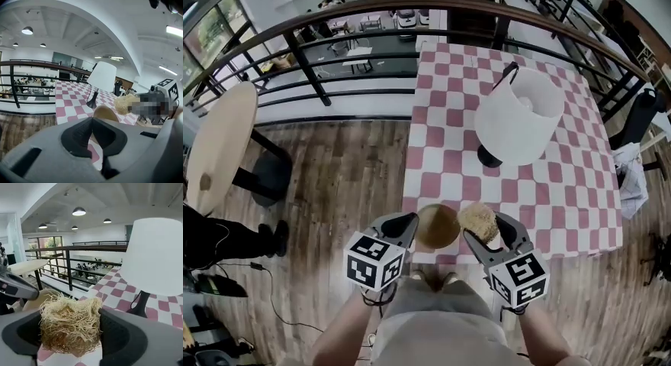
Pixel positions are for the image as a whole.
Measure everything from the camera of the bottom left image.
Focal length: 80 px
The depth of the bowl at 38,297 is 0.19 m.
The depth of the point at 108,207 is 5.01 m.
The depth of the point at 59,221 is 4.99 m.
